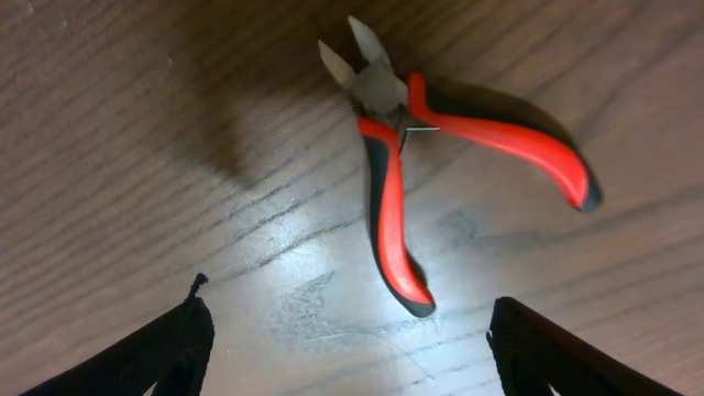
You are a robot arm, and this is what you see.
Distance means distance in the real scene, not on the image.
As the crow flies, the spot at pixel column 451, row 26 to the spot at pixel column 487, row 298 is 10.7cm.
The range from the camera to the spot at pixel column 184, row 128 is 11.9cm.
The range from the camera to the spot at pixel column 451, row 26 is 11.1cm.
